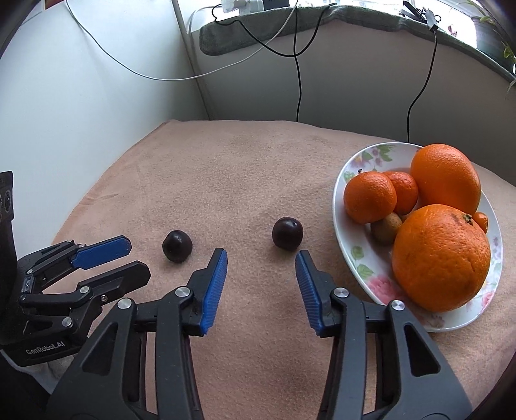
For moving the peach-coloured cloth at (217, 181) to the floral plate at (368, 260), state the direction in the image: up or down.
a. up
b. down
b. down
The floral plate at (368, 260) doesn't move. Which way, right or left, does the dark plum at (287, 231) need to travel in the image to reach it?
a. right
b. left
a. right
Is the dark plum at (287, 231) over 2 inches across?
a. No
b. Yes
a. No
